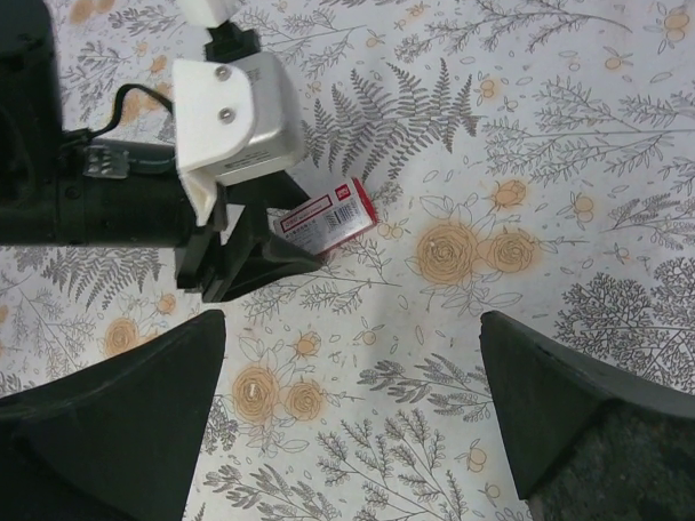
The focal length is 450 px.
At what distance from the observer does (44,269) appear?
452 mm

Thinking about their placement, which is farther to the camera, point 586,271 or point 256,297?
point 256,297

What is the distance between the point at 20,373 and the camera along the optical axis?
1.415 ft

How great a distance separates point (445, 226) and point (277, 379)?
0.531 ft

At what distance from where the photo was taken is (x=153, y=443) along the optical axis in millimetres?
98

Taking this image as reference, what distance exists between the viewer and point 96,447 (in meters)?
0.08

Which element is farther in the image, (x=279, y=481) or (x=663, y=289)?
(x=279, y=481)

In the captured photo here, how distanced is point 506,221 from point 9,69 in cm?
25.9

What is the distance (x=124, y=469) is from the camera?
0.281ft

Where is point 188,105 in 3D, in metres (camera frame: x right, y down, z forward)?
(-0.061, -0.059, 0.171)

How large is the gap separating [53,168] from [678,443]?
23.5 centimetres

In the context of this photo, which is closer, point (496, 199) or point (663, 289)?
point (663, 289)

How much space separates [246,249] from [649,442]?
19.1 cm

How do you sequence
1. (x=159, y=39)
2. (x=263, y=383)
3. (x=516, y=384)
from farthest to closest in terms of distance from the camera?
(x=159, y=39), (x=263, y=383), (x=516, y=384)

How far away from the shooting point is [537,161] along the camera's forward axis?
0.29m

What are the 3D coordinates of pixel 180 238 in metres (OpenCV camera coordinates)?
(-0.089, -0.012, 0.239)

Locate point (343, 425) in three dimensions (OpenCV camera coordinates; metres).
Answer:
(-0.003, 0.111, 0.298)

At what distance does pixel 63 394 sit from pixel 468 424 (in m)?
0.24

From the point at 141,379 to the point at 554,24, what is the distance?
1.115 feet

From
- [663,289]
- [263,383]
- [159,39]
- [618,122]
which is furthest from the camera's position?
[159,39]

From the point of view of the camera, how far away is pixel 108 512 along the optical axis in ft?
0.26

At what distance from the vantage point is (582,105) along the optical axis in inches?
11.27

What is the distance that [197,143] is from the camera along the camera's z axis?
0.17 m
